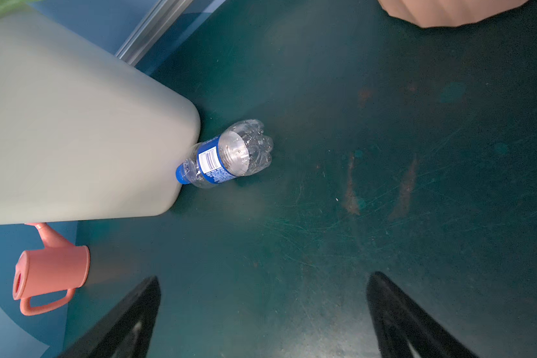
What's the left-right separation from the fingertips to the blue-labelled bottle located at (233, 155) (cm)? 2.3 centimetres to the left
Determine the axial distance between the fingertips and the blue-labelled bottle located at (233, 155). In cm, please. ~16.3 centimetres
